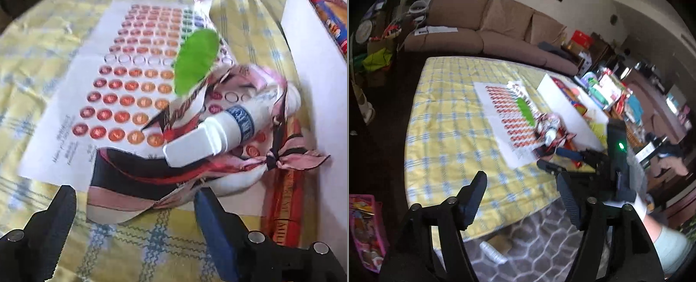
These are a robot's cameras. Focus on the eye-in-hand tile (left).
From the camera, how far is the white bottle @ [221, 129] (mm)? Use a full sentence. Measured from the camera, the white bottle @ [221, 129] is 131mm away.
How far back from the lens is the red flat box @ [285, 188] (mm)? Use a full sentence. The range from the camera to the red flat box @ [285, 188] is 118mm.
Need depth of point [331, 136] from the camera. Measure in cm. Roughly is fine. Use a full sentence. Seen from the camera, point [331, 136] lies at a depth of 11cm.
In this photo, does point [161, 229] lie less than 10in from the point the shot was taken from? yes
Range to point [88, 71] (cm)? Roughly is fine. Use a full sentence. Point [88, 71] sits 18cm from the camera.
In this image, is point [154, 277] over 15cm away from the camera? no
